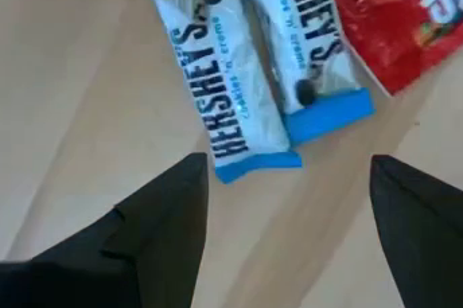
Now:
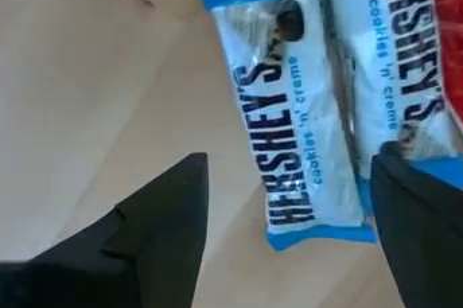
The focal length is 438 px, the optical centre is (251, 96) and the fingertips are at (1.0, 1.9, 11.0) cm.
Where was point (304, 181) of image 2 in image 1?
[236, 117]
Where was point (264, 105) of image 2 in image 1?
[197, 58]
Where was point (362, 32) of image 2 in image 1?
out of view
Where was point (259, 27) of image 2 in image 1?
out of view
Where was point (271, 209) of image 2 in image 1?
[213, 144]
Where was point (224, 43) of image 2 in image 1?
[160, 11]
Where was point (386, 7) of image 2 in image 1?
out of view
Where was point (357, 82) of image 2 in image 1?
[271, 34]
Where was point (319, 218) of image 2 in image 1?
[252, 148]
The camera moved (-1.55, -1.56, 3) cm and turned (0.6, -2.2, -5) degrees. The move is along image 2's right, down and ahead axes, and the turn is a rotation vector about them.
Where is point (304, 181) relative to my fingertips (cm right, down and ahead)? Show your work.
Match in image 1: (236, 117)
Lens distortion: small
Without the rotation = (236, 117) rotated by (-0.6, 2.2, 5) degrees = (251, 121)
Parallax in y = 121 − 181 = -60 px
Pixels from centre = 121 − 96 = 25 px
Depth = (focal length × move down − pixels from centre × move ahead) / parallax = (438 × (-1.56) − 25 × 3) / (-60) = (-683.28 − 75) / (-60) = -758.28 / (-60) = 12.6 cm
Right of the camera = (x − centre x) × depth / focal length = (304 − 251) × 12.6 / 438 = 1.5 cm
Down from the camera = (y − centre y) × depth / focal length = (181 − 96) × 12.6 / 438 = 2.4 cm
From the fingertips = (right, down, depth) − fingertips = (1.5, 2.4, 12.6) − (1.0, 1.9, 11.0) = (0.5, 0.5, 1.6) cm
Is that point where the fingertips would close? maybe
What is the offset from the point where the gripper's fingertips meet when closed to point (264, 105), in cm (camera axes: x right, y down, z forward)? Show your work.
Match in image 1: (197, 58)
Lens distortion: small
Without the rotation = (197, 58) rotated by (-0.6, 2.2, 5) degrees = (217, 59)
Parallax in x = 217 − 264 = -47 px
Pixels from centre = 217 − 251 = -34 px
Depth = (focal length × move right − pixels from centre × move ahead) / parallax = (438 × (-1.55) − (-34) × 3) / (-47) = (-678.9 − (-102)) / (-47) = -576.9 / (-47) = 12.3 cm
Right of the camera = (x − centre x) × depth / focal length = (264 − 251) × 12.3 / 438 = 0.4 cm
Down from the camera = (y − centre y) × depth / focal length = (105 − 96) × 12.3 / 438 = 0.3 cm
From the fingertips = (right, down, depth) − fingertips = (0.4, 0.3, 12.3) − (1.0, 1.9, 11.0) = (-0.6, -1.6, 1.3) cm
Is that point where the fingertips would close? no
